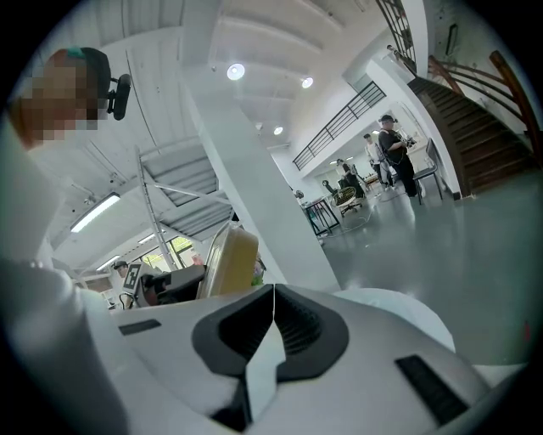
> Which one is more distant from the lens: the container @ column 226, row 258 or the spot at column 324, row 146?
The spot at column 324, row 146
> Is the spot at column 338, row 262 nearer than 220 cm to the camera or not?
Yes
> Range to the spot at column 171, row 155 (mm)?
731 mm
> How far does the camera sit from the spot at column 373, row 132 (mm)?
3371 mm
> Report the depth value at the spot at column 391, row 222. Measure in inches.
62.8 in
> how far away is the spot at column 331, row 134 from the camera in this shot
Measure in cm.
463.5 cm
